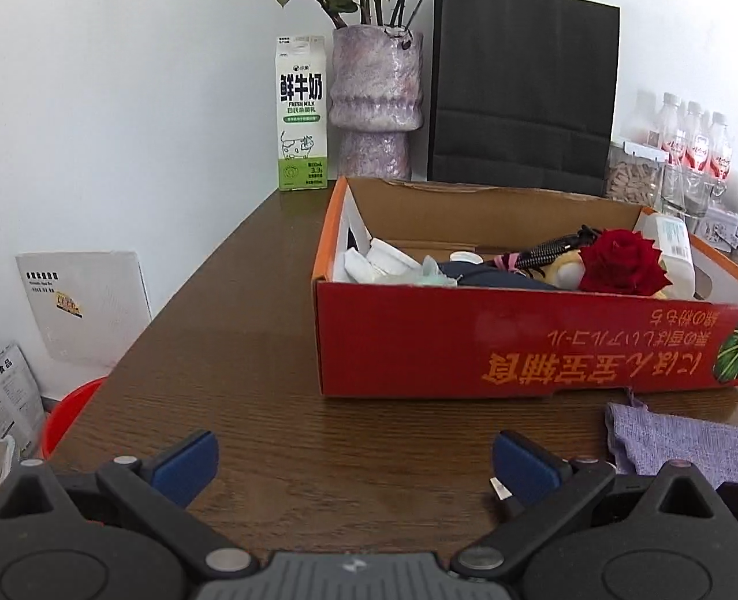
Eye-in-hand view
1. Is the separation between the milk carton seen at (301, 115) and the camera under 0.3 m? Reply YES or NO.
NO
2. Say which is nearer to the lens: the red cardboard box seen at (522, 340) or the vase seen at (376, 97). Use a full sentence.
Between the vase seen at (376, 97) and the red cardboard box seen at (522, 340), the nearer to the camera turns out to be the red cardboard box.
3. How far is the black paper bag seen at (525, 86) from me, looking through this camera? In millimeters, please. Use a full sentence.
Seen from the camera, the black paper bag seen at (525, 86) lies at a depth of 514 mm.
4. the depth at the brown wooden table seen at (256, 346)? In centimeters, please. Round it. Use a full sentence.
The brown wooden table seen at (256, 346) is at a depth of 28 cm.
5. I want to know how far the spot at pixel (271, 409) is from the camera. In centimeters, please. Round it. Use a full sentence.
Looking through the camera, the spot at pixel (271, 409) is about 23 cm away.
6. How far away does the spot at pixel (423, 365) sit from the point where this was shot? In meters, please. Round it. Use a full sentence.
The spot at pixel (423, 365) sits 0.22 m from the camera.
